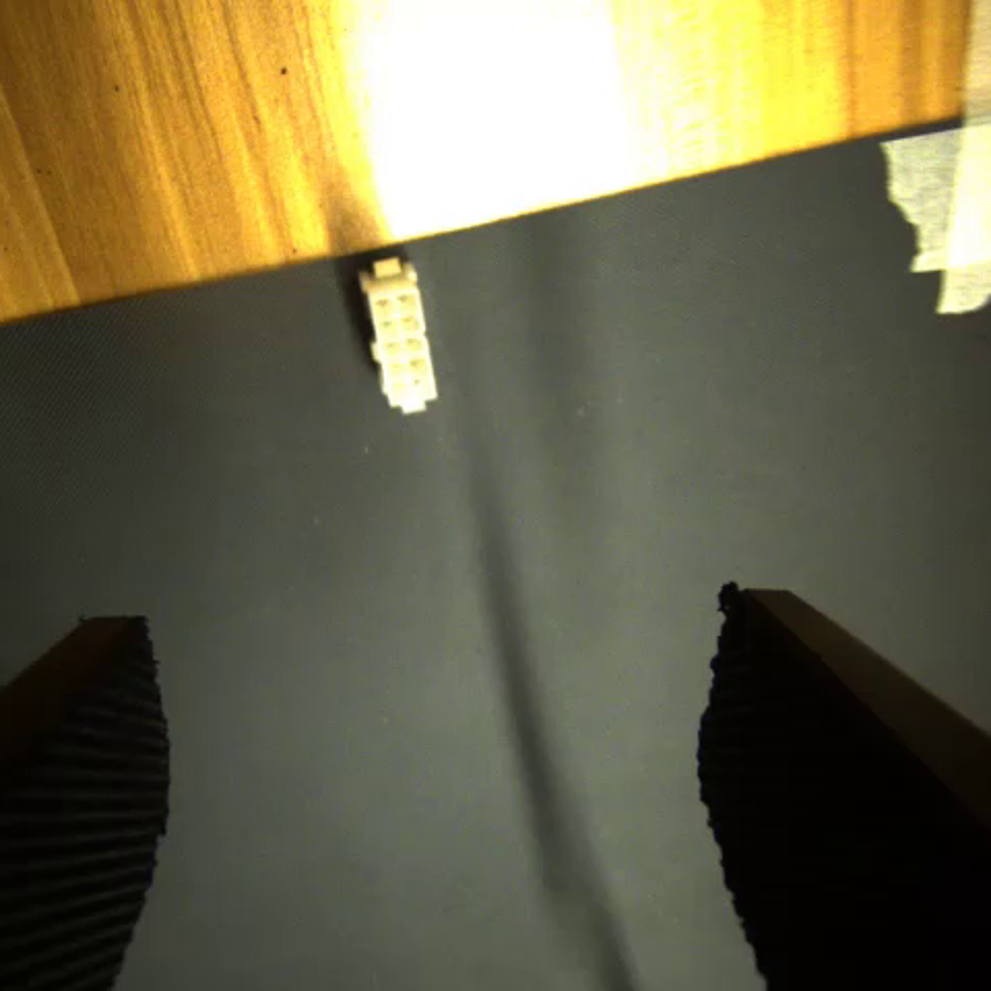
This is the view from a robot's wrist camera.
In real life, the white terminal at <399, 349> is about 33 millimeters long.
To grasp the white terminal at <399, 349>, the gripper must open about 11 millimeters.
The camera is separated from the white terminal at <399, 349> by 262 millimeters.
